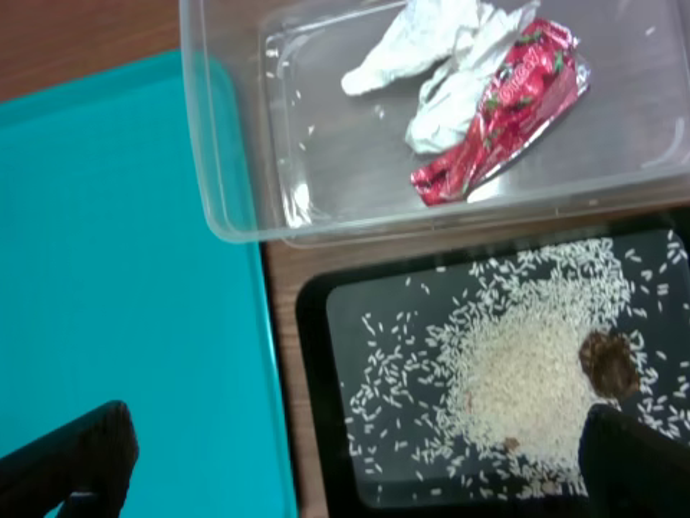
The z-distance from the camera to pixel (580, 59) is 29cm.
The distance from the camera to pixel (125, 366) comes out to 39cm.
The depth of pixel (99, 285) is 40cm.
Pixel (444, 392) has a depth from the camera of 33cm.
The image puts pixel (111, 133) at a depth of 41cm.
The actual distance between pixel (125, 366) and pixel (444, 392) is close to 26cm.
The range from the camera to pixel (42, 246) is 42cm.
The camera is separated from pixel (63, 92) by 40cm.
